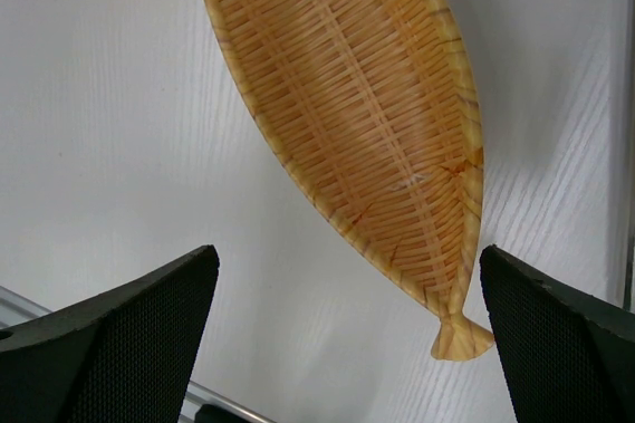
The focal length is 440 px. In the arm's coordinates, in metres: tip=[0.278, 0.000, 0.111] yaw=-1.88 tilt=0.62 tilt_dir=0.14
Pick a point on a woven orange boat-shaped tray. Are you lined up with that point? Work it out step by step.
Woven orange boat-shaped tray: pixel (340, 42)
Where the gripper would land if it went straight down: (397, 182)
Gap right in the image ≈ -0.031 m
Gap up in the image ≈ 0.069 m
Image right, in the arm's axes = (cos(yaw), sin(yaw)) = (cos(-1.88), sin(-1.88)) = (-0.304, -0.953)
Image up, in the arm's axes = (-sin(yaw), cos(yaw)) = (0.953, -0.304)
Move = gap right × image right + gap up × image up = -0.031 × (-0.304, -0.953) + 0.069 × (0.953, -0.304) = (0.075, 0.009) m
New position = tip + move = (0.278, 0.000) + (0.075, 0.009) = (0.353, 0.009) m
Length of the move = √(0.075² + 0.009²) = 0.076 m
Lined up (within 0.02 m)? 0.076 ≥ 0.02, so no
